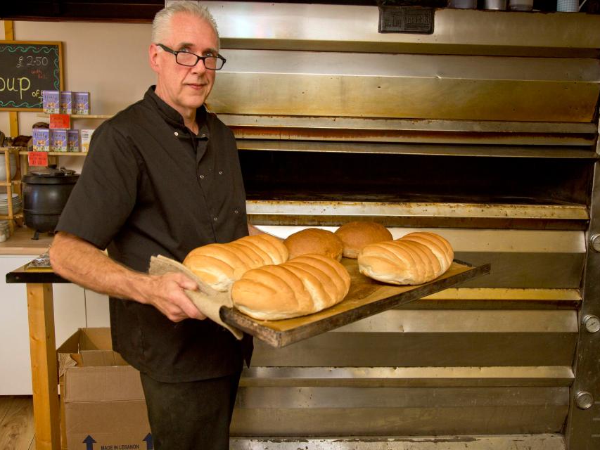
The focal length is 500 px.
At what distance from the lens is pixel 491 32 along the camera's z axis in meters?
2.04

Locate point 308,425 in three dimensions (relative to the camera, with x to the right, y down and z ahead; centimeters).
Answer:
(4, 89, 222)

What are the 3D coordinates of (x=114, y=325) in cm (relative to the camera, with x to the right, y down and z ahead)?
(-61, 33, 163)

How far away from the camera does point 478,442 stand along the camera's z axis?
227 cm

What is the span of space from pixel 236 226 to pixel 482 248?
1.12m

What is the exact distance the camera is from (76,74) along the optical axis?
150 inches

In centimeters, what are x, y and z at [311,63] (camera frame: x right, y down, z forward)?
(5, -67, 206)

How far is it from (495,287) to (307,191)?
941 millimetres

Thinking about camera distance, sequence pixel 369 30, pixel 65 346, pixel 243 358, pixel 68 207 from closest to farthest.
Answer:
pixel 68 207 → pixel 243 358 → pixel 369 30 → pixel 65 346

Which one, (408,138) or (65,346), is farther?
(65,346)

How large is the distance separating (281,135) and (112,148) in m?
0.86

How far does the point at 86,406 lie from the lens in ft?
7.61

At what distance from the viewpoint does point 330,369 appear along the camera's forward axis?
7.15ft

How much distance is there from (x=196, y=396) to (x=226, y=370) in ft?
0.40

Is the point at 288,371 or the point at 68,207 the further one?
the point at 288,371

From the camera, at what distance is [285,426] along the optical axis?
2204 mm

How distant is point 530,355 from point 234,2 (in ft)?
6.41

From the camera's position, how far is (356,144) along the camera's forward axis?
2.12 meters

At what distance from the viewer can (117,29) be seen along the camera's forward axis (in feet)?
12.4

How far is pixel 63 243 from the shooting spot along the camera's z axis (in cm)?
127

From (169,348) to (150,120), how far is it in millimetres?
687

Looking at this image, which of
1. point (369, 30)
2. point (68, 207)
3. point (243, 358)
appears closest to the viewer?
point (68, 207)

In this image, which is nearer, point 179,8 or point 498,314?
point 179,8
